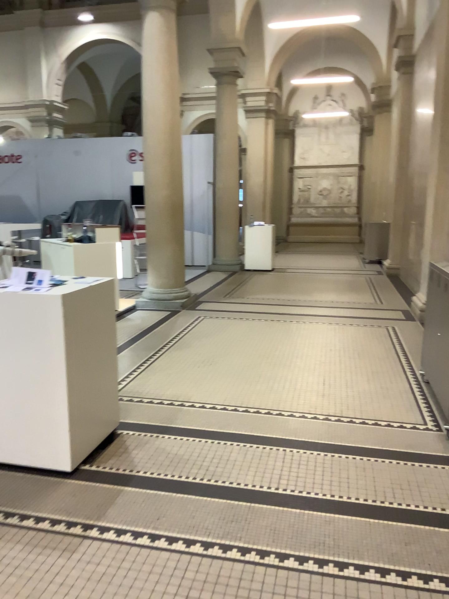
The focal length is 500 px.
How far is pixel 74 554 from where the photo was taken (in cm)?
206

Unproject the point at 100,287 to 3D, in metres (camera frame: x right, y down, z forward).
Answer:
(-0.70, -0.03, 2.82)

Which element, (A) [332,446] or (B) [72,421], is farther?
(A) [332,446]

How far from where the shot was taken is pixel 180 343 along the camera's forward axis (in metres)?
5.00

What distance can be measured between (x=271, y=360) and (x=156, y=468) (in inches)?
80.0

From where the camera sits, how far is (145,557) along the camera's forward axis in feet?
6.73

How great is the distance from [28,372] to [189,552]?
1.26 m

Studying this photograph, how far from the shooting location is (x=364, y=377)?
163 inches

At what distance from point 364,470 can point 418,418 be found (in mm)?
837

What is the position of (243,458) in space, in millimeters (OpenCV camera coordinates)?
(113, 948, 2846)

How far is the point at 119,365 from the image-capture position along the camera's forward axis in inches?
172

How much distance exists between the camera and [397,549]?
6.85ft

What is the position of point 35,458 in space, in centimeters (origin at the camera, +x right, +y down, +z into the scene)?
(-105, 92, 276)

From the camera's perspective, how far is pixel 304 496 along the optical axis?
8.12 ft

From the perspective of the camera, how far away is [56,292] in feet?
8.41

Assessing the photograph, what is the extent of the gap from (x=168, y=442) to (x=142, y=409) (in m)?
0.54

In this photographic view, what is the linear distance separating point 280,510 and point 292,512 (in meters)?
0.06

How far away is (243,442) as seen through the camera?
120 inches

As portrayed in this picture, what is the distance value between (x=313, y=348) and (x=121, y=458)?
2560 millimetres
